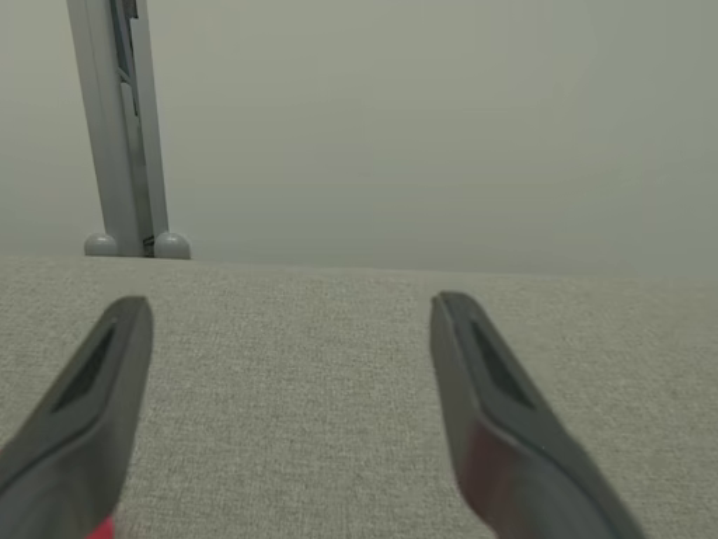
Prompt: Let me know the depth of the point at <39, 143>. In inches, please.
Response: 27.2 in or so.

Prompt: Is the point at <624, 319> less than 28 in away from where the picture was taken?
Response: Yes

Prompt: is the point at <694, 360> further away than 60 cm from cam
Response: No

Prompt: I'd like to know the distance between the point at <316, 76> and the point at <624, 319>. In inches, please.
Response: Best guess: 14.8 in.

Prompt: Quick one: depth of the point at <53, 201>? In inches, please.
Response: Close to 28.4 in.

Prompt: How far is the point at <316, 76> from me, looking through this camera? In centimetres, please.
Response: Looks like 65.7 cm.

